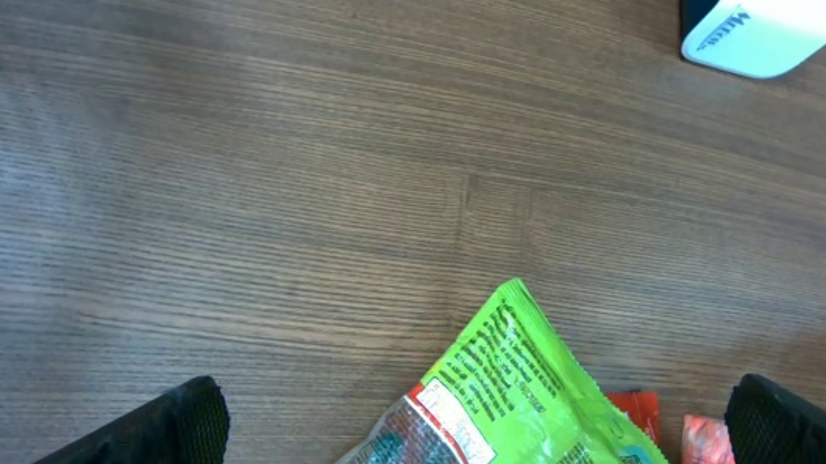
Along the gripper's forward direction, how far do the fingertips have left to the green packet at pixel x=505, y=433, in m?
0.092 m.
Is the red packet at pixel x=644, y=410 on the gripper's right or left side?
Right.
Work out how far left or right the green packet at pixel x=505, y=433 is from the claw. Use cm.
1.1 cm right.
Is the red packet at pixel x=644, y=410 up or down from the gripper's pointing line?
Down.
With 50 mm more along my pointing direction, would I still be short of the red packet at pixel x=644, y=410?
Yep.
